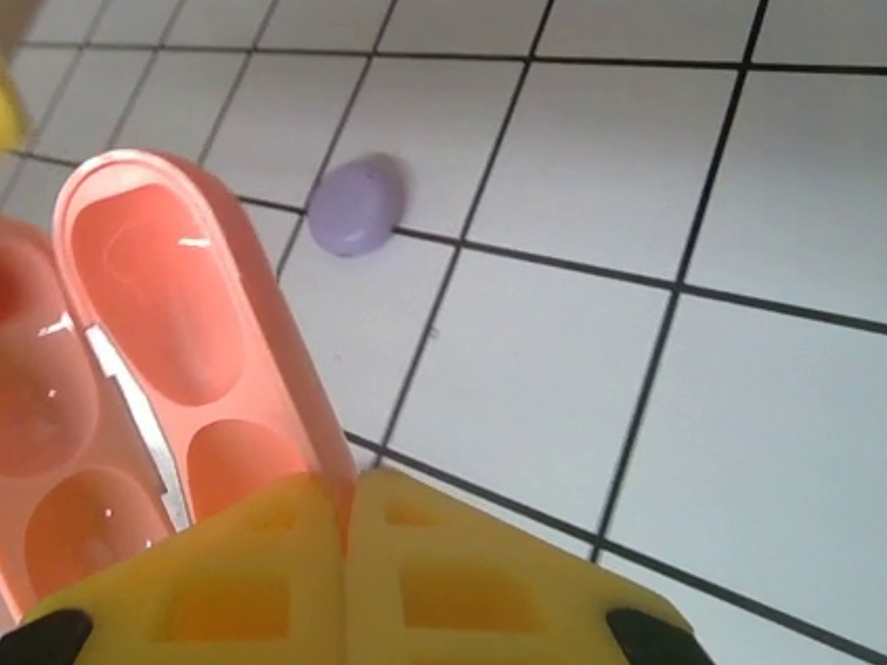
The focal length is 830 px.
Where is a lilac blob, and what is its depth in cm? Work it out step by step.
Pixel: (357, 202)
Endpoints: (309, 205), (403, 205)
Apparent size = 403 − 309 = 94 px
Real size ≈ 4.9 cm
Distance = focal length × real size / apparent size = 830 × 4.9 / 94 = 43.3 cm
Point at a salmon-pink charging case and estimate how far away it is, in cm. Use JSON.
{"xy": [101, 384], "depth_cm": 11.3}
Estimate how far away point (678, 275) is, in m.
0.32
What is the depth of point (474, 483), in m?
0.33
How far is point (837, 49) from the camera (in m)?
0.32
